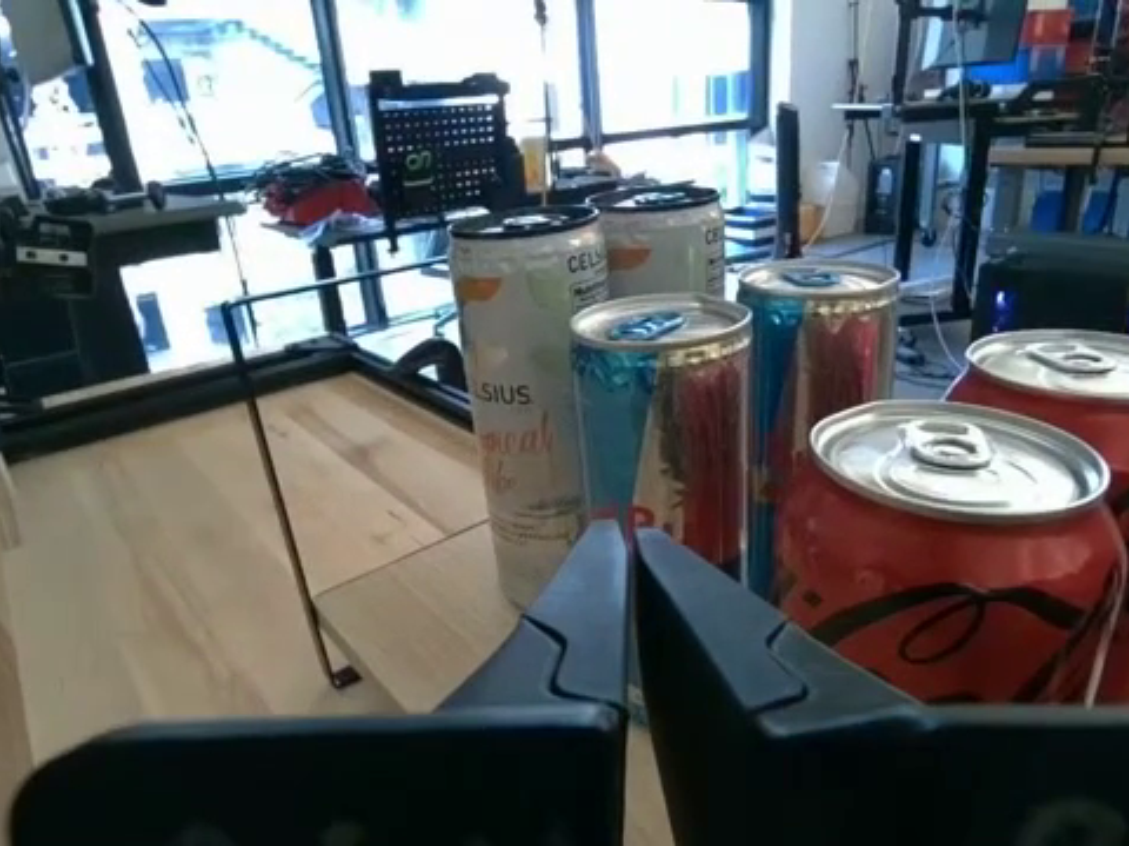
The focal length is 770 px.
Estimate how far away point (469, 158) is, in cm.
253.5
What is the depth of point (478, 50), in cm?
406.9
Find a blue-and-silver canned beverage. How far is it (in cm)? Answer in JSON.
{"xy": [659, 341], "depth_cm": 20.6}
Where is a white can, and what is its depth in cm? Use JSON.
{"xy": [664, 222], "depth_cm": 28.6}
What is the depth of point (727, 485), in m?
0.225
